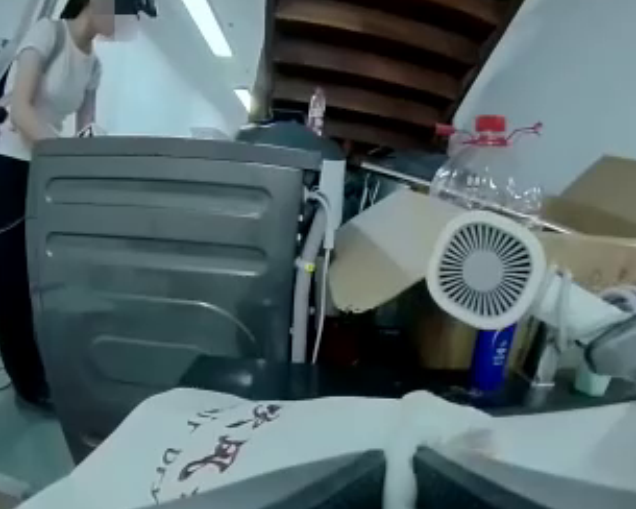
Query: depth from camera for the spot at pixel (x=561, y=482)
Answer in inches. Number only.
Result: 2.1
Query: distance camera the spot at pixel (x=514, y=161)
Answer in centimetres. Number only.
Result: 52.9
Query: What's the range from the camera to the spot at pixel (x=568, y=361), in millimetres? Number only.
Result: 381
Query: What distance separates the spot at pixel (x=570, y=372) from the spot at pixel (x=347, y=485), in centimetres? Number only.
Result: 51.9
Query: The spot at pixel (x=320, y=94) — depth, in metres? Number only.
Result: 1.362
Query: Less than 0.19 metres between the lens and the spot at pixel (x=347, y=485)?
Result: yes
